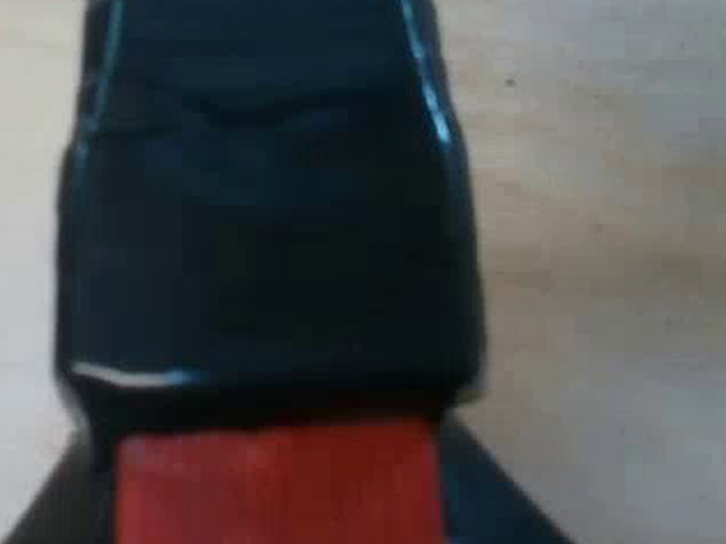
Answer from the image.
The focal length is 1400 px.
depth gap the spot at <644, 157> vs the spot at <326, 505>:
16 cm
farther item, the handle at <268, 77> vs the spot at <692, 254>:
the spot at <692, 254>
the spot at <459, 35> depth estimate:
25 cm
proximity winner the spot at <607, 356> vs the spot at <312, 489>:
the spot at <312, 489>
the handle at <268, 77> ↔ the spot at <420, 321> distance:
2 cm
